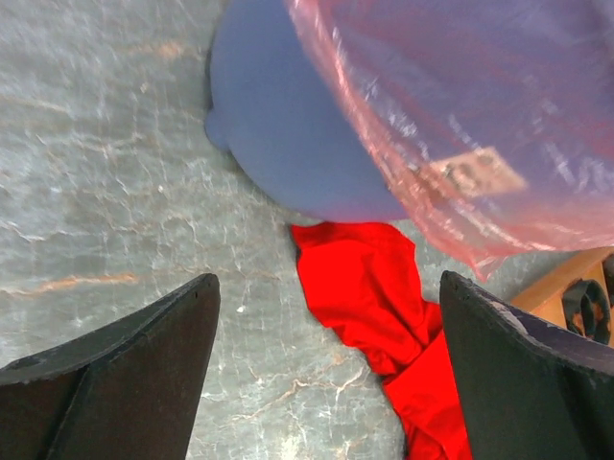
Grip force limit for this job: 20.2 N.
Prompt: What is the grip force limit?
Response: 20.2 N

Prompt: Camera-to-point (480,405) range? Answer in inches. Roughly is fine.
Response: 4

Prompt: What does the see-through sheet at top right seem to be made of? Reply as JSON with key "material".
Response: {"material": "plastic"}

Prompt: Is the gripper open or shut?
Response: Open

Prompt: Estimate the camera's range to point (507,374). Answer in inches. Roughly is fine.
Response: 3

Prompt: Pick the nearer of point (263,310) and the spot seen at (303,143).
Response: spot seen at (303,143)

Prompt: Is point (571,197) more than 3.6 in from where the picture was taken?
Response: Yes

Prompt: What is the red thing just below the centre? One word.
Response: Cloth

